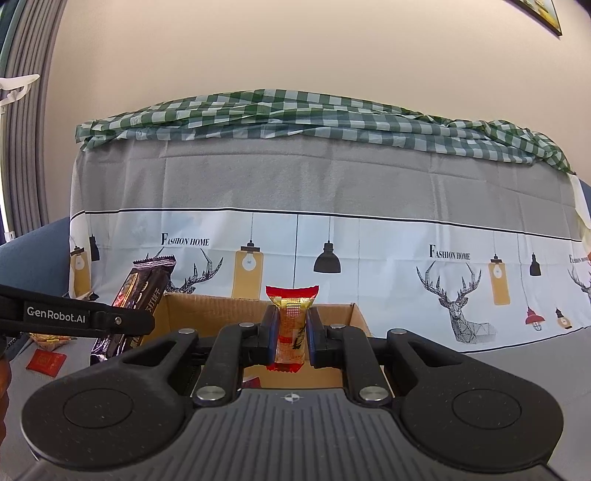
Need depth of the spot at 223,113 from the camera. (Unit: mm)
562 mm.
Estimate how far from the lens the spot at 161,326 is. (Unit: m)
0.359 m.
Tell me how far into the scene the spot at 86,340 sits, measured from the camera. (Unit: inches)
15.7 in.
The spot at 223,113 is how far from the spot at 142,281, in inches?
19.2 in.
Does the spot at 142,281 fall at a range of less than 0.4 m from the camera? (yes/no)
Yes.
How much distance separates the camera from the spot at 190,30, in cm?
63.0 cm.
